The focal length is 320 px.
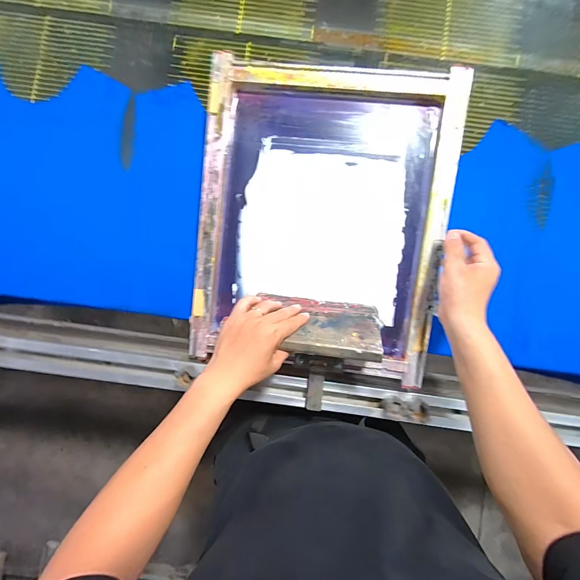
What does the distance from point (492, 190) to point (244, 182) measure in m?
0.478

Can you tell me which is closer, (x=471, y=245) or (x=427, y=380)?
(x=471, y=245)

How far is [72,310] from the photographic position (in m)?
1.327

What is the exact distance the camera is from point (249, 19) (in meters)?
0.611

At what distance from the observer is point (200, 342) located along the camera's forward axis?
0.551 metres

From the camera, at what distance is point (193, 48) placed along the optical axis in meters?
0.612

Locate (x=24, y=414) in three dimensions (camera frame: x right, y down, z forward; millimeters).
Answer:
(-1117, 525, 1334)

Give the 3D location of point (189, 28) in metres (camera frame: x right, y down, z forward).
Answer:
(-0.197, -0.509, 0.617)

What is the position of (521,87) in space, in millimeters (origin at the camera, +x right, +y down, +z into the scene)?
(439, -384, 600)

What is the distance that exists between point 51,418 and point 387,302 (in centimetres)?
154.8

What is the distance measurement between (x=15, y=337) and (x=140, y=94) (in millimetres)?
504

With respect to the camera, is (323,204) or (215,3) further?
(215,3)

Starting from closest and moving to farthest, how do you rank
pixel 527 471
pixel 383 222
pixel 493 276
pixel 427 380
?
pixel 527 471, pixel 493 276, pixel 383 222, pixel 427 380

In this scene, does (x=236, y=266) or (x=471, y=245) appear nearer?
(x=471, y=245)

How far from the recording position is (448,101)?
47.8 cm

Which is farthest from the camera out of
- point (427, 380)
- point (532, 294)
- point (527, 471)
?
point (532, 294)

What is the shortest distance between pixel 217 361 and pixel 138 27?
681mm

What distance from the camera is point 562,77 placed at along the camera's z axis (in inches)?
23.16

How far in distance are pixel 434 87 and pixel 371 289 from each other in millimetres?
326

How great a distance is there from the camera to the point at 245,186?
53.7 centimetres

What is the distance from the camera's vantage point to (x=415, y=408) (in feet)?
1.753

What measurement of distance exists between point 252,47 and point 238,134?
0.218 meters

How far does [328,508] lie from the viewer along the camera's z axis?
0.966 feet
